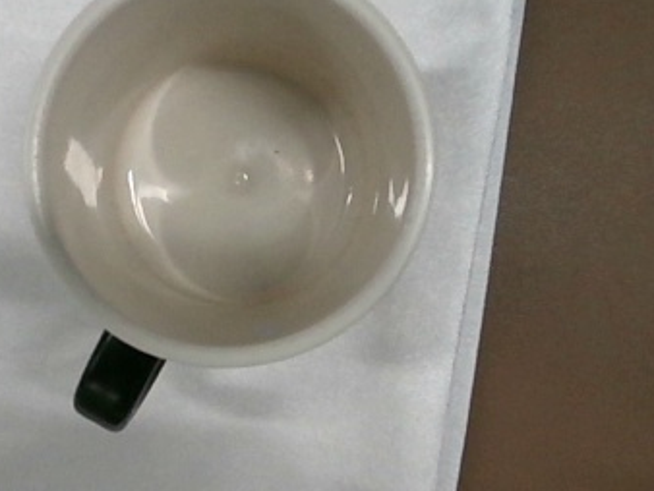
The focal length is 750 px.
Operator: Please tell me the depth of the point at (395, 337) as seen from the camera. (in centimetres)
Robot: 25.3 centimetres.
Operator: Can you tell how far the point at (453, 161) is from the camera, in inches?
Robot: 9.9 inches.
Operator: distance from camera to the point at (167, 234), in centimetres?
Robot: 24.8 centimetres.
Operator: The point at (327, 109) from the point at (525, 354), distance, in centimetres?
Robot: 10.8 centimetres.
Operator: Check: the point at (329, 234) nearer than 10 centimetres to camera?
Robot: No.
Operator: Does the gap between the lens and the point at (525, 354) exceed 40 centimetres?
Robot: No.
